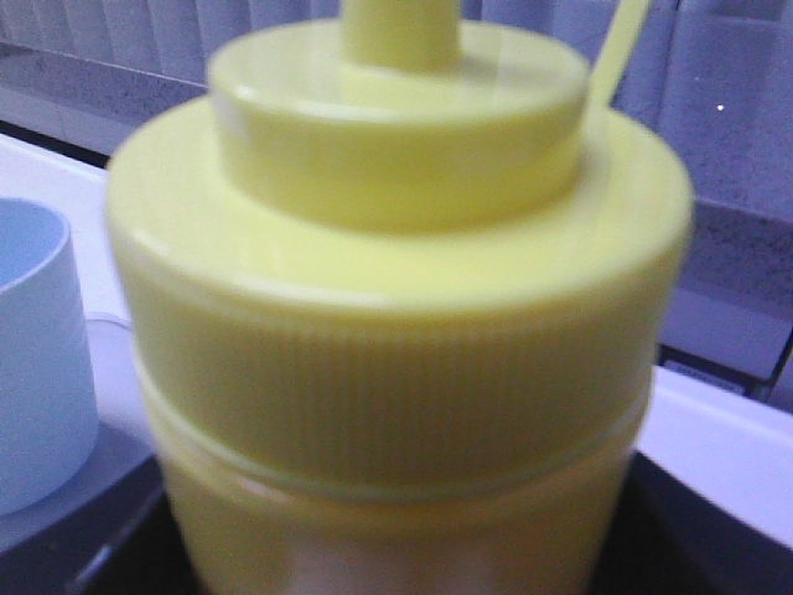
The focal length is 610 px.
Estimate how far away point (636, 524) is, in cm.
7.5
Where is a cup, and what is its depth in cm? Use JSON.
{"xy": [47, 402], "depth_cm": 18.3}
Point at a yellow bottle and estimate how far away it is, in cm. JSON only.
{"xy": [398, 254], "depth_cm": 5.3}
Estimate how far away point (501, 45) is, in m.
0.066
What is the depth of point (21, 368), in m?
0.170
